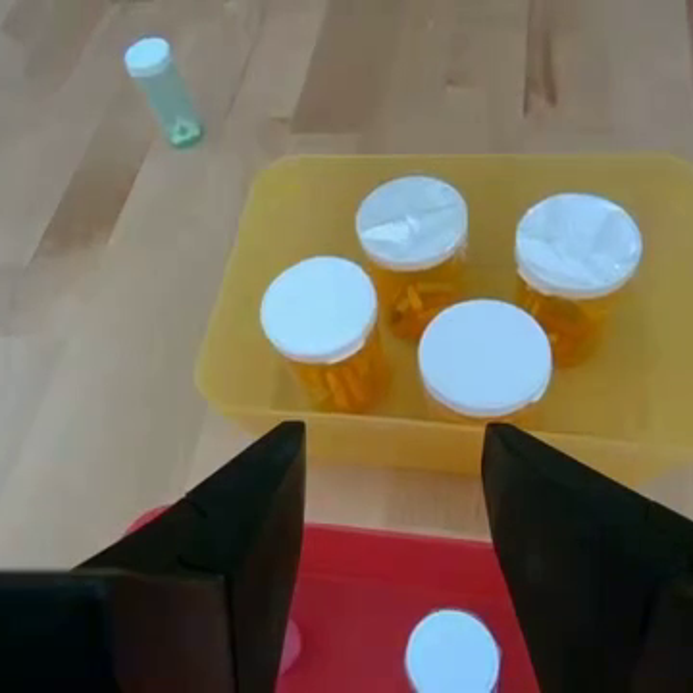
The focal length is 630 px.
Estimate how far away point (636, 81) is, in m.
0.366
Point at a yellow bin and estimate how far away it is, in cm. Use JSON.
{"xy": [678, 414], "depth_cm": 24.3}
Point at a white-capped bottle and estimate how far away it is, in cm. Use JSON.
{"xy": [451, 651], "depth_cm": 17.9}
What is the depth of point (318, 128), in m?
0.393
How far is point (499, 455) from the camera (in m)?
0.095
